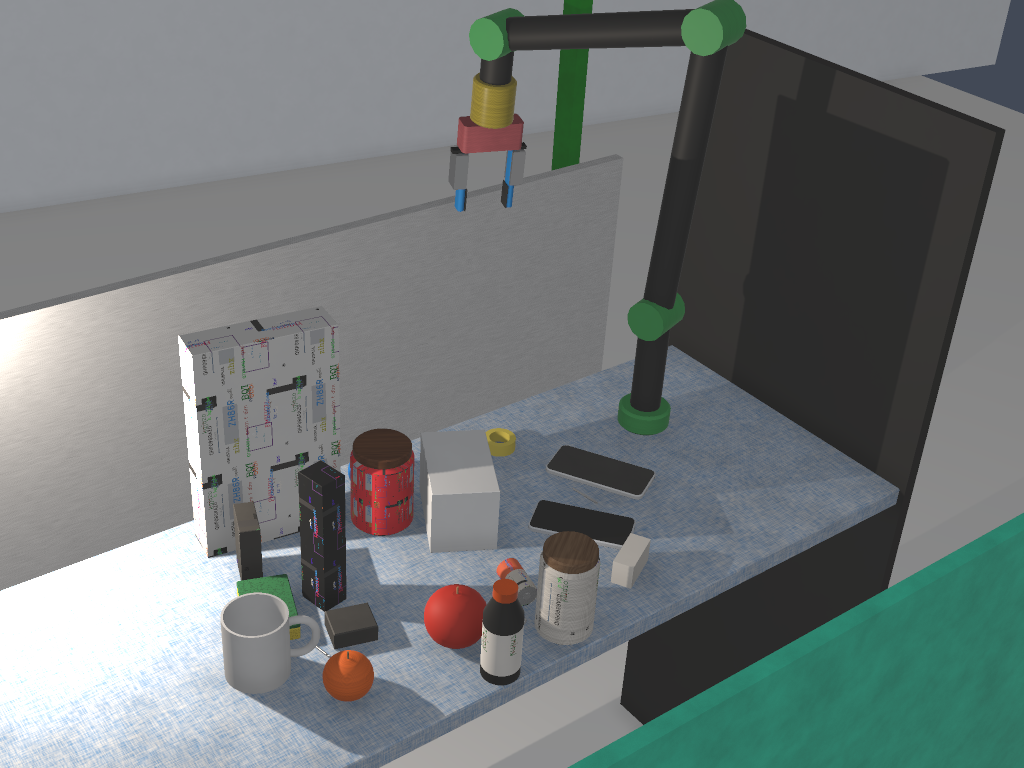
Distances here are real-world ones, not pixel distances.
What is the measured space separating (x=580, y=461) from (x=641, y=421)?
0.435ft

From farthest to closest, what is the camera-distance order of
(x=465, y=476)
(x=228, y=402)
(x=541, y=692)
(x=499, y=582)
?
(x=541, y=692), (x=465, y=476), (x=228, y=402), (x=499, y=582)

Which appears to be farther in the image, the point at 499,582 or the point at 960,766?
the point at 960,766

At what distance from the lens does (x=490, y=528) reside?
1.878m

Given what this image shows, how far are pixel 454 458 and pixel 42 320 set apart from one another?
1.922ft

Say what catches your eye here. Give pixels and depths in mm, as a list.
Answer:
- phone (581, 521): 1949 mm

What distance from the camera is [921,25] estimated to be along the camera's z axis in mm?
6282

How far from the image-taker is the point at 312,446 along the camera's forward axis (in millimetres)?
1844

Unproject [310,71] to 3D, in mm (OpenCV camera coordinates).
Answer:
(-727, -1128, 4965)

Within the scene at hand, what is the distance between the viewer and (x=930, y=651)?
1544mm

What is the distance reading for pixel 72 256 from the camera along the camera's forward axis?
14.573ft

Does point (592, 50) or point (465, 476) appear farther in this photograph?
point (592, 50)

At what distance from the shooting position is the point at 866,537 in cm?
215.8

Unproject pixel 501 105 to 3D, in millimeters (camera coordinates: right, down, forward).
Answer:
(-16, -417, 2062)

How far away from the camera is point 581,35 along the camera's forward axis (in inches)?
75.77

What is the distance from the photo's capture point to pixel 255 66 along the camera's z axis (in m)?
4.856

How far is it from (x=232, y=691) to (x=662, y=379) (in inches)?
32.97

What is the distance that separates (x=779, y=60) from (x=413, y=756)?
151.8cm
